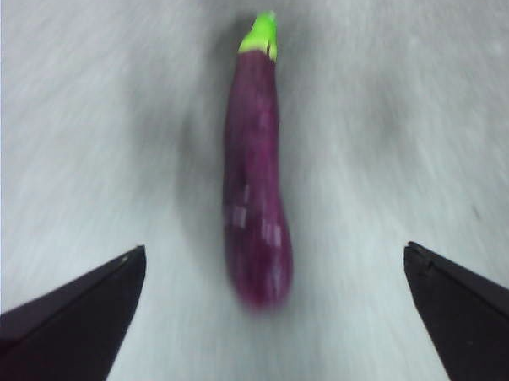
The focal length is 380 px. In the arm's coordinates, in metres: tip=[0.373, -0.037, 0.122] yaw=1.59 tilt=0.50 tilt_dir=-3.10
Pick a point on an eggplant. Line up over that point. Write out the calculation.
Eggplant: at (256, 229)
Going straight down, the gripper lands at: (278, 248)
Offset right in the picture ~ -0.012 m
Offset up in the picture ~ 0.010 m
Picture right, in the arm's axes = (cos(yaw), sin(yaw)) = (cos(1.59), sin(1.59)) = (-0.019, 1.000)
Picture up, in the arm's axes = (-sin(yaw), cos(yaw)) = (-1.000, -0.019)
Move = offset right * picture right + offset up * picture up = -0.012 * (-0.019, 1.000) + 0.010 * (-1.000, -0.019) = (-0.010, -0.012) m
Target = tip + move = (0.373, -0.037) + (-0.010, -0.012) = (0.363, -0.049) m
Distance to move = sqrt((-0.010)**2 + (-0.012)**2) = 0.016 m
Lined up before moving (within 0.02 m)? 0.016 < 0.02, so yes
